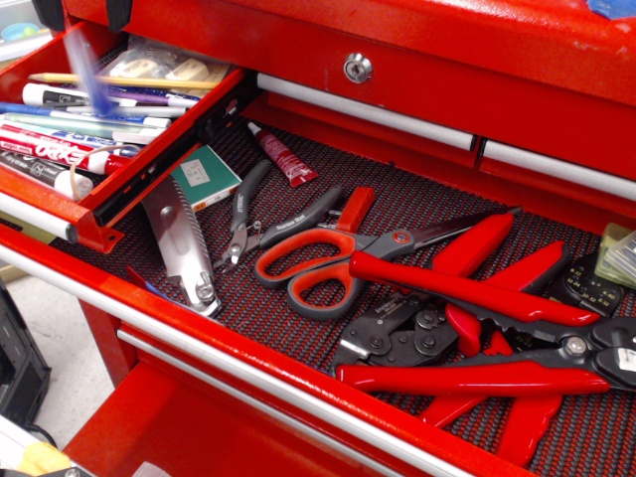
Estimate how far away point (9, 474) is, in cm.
25.7
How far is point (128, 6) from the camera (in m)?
0.338
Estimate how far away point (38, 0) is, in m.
0.321
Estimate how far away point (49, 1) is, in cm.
32.3
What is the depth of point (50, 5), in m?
0.325
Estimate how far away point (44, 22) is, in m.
0.330
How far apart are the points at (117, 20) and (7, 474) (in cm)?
24.0
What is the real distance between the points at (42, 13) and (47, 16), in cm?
0.3
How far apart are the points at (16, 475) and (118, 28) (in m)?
0.239
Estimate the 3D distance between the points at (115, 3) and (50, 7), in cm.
3.4
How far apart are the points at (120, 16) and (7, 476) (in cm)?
24.2
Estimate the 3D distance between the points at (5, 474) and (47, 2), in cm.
23.6
